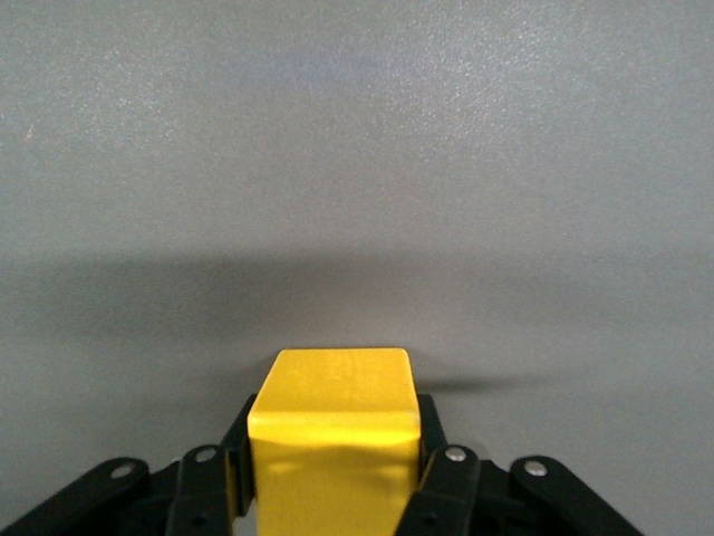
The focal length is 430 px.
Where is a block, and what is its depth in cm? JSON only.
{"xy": [333, 430], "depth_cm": 12.3}
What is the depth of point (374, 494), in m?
0.13
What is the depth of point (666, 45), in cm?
15.5
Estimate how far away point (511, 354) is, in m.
0.17
